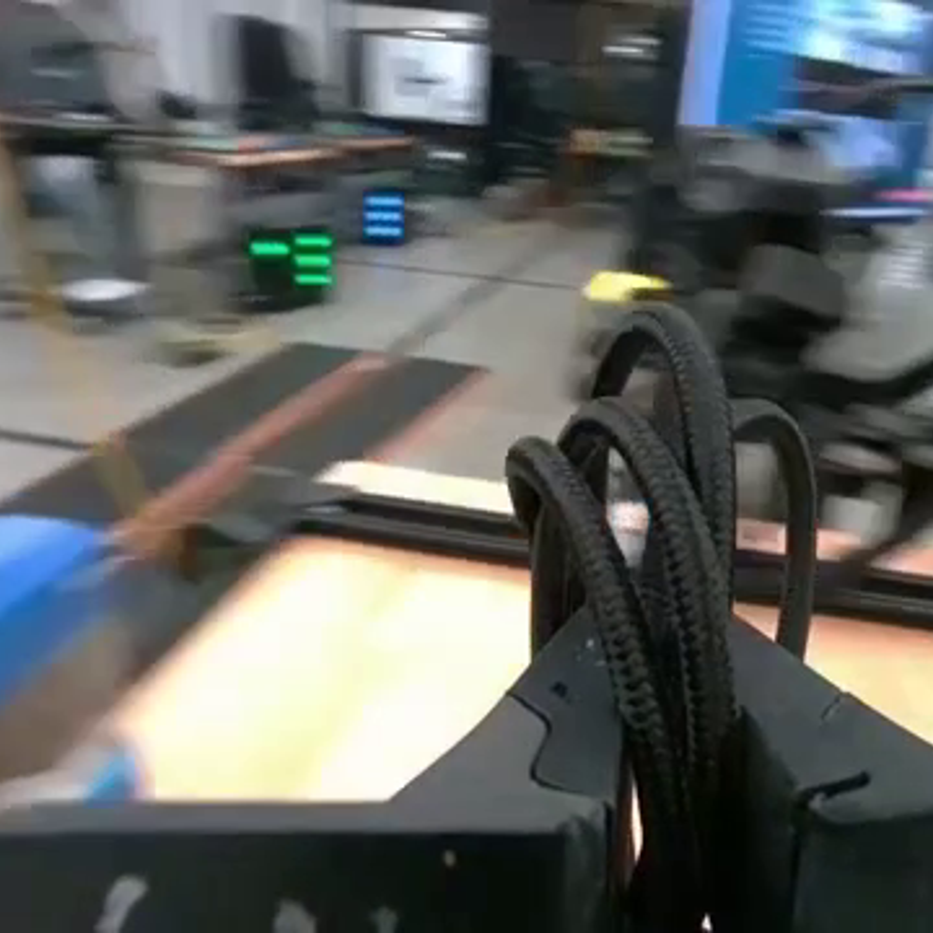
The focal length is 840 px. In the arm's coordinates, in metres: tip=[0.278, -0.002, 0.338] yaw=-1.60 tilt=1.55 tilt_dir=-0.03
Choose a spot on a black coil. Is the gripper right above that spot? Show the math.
Black coil: at (651, 680)
Going straight down, the gripper lands: below the picture
Gap right in the picture ≈ -0.005 m
Gap up in the picture ≈ -0.032 m (measured in the arm's xy plane; from this camera angle, the point appears above the landing spot)
Picture right, in the arm's axes = (cos(yaw), sin(yaw)) = (cos(-1.60), sin(-1.60)) = (-0.029, -1.000)
Picture up, in the arm's axes = (-sin(yaw), cos(yaw)) = (1.000, -0.029)
Move = gap right × picture right + gap up × picture up = -0.005 × (-0.029, -1.000) + (-0.032) × (1.000, -0.029) = (-0.032, 0.006) m
Goal = tip + move = (0.278, -0.002) + (-0.032, 0.006) = (0.246, 0.004) m
Length of the move = √((-0.032)² + 0.006²) = 0.033 m
Lined up (within 0.02 m)? 0.033 ≥ 0.02, so no
